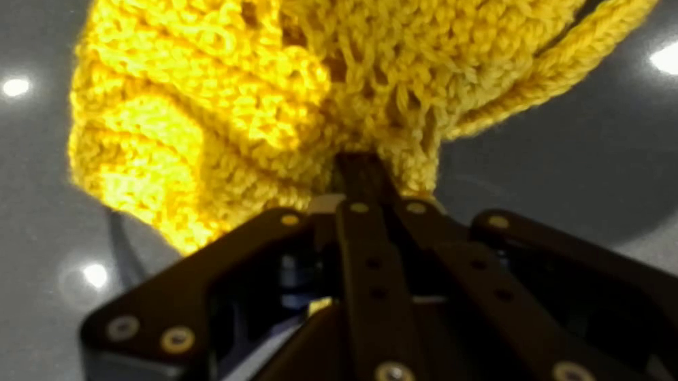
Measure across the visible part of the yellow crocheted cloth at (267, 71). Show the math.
Real size: about 17.0 cm
Edges: (75, 71), (587, 71)
Apparent size = 587 - 75 = 512 px
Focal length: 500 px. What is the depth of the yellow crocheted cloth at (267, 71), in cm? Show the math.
Depth = focal length * real size / apparent size = 500 * 17.0 / 512 = 16.6 cm
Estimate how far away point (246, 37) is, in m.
0.160
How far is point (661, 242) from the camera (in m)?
0.175
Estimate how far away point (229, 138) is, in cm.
16.6
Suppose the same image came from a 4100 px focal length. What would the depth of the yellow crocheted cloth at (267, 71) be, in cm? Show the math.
Depth = focal length * real size / apparent size = 4100 * 17.0 / 512 = 136.1 cm
